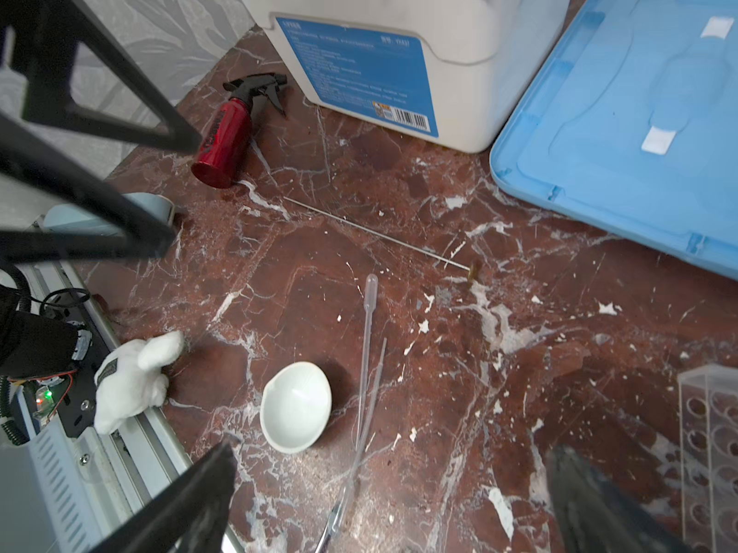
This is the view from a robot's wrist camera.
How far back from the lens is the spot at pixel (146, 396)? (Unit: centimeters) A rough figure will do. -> 32cm.
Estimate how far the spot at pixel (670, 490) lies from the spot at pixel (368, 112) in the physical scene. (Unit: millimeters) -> 403mm.
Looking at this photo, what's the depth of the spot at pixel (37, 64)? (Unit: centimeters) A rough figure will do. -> 16cm.
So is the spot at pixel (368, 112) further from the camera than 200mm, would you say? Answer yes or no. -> Yes.
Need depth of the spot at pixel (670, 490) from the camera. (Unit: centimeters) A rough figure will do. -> 18cm.
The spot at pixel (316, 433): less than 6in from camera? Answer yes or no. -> No.
